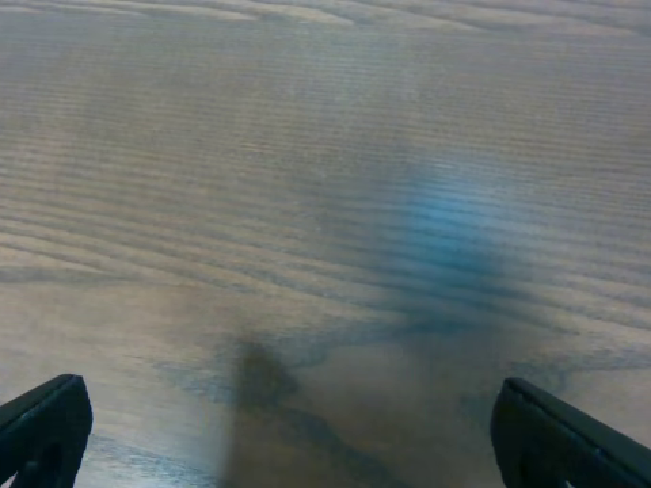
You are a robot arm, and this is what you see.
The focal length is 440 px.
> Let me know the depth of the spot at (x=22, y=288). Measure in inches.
7.5 inches from the camera.
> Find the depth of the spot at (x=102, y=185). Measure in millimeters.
That's 217 millimeters.
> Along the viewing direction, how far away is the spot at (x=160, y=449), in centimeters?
Estimated at 16.2 centimeters.
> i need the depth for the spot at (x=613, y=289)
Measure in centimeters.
Roughly 19.3 centimeters.
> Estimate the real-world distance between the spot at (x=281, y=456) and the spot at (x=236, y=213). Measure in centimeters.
The distance is about 10.8 centimeters.
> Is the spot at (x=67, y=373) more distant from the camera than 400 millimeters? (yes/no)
No.
